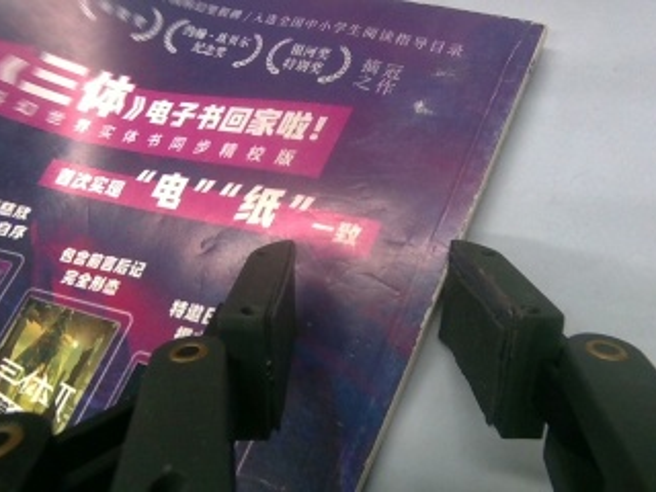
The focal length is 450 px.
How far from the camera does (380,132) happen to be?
0.127m

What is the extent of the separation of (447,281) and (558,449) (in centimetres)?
3.5

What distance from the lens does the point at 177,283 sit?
0.112 metres

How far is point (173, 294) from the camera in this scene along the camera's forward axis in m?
0.111

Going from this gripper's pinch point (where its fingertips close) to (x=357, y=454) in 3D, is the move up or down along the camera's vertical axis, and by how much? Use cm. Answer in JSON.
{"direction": "down", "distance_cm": 4.2}

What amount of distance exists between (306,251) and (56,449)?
68 mm

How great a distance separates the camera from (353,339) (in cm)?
11.1

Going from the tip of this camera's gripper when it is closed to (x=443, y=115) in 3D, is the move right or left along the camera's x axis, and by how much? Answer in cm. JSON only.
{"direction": "right", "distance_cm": 2.2}

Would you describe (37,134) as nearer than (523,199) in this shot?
No

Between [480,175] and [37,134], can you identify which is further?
[37,134]

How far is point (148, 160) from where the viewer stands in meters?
0.144

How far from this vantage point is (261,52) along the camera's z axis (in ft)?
0.480

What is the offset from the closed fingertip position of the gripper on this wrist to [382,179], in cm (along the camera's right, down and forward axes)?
(0.5, -2.5, 1.0)

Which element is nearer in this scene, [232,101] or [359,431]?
[359,431]

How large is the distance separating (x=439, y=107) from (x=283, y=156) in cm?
4.7

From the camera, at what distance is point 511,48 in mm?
124

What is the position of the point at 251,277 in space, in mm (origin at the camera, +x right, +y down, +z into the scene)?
(-14, 6, 83)

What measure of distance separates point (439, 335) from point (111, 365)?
8.0 centimetres

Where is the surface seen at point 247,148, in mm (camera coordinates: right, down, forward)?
(-25, -30, 136)

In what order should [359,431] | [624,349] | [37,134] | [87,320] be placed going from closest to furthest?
1. [624,349]
2. [359,431]
3. [87,320]
4. [37,134]

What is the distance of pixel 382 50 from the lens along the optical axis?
13.5cm

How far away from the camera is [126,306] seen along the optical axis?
123 millimetres

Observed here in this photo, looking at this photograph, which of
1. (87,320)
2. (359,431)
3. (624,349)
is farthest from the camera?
(87,320)

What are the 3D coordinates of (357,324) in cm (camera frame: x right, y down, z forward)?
(0.8, 2.0, 11.2)

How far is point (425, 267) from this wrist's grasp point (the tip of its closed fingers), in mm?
18

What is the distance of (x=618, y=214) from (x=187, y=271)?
108mm
